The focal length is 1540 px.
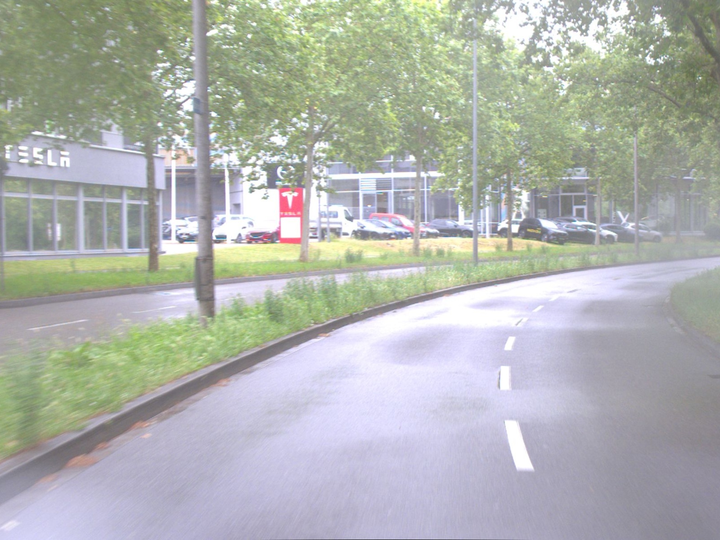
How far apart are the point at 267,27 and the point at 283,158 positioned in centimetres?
1843

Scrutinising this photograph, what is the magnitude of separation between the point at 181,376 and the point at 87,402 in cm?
286

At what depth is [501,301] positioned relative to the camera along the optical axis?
37.0 metres

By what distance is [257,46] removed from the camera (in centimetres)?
4758

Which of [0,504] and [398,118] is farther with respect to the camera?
[398,118]

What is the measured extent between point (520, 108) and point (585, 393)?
64593mm

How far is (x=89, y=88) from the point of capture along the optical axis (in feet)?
128

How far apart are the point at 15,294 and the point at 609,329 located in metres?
13.2

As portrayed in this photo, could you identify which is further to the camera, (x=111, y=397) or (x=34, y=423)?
(x=111, y=397)

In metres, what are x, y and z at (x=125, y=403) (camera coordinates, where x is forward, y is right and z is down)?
(12.16, -1.84, 1.04)

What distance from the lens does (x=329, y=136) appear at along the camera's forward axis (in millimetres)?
63598

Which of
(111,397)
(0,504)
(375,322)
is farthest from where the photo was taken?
(375,322)

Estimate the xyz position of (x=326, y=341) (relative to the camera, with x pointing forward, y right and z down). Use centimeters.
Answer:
(2206, -47, 102)

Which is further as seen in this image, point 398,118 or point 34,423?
point 398,118

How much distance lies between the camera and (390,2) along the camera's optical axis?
60.3m

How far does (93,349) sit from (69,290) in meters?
20.8

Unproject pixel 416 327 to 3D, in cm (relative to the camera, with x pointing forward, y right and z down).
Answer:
(2572, 95, 95)

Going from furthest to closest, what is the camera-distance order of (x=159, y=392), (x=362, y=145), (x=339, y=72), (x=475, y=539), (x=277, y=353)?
(x=362, y=145) > (x=339, y=72) > (x=277, y=353) > (x=159, y=392) > (x=475, y=539)

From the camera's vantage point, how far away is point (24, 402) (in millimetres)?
11207

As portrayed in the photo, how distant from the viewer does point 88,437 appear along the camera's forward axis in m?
10.6

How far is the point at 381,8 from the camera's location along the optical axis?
5997 centimetres

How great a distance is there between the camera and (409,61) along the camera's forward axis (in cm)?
6077

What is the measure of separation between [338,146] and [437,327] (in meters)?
43.5
